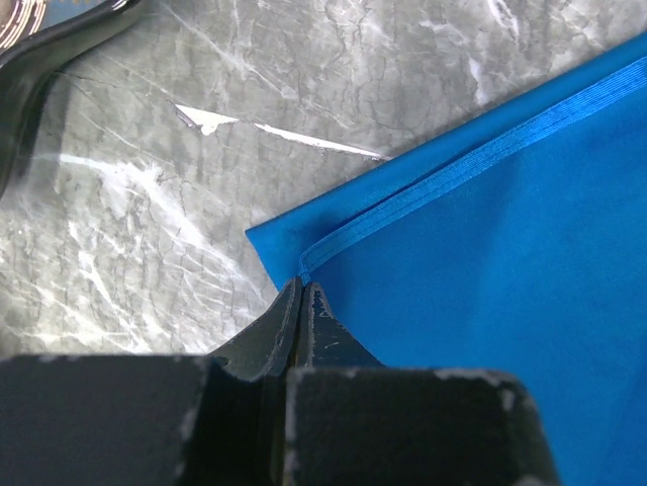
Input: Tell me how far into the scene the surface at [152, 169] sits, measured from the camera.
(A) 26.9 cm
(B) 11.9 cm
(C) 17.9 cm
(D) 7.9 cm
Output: C
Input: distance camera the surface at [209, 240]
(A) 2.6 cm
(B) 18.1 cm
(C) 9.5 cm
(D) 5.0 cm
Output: B
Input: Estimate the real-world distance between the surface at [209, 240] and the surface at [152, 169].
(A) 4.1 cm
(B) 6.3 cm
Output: A
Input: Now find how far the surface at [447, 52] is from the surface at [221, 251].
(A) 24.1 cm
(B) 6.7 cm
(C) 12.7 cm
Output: C
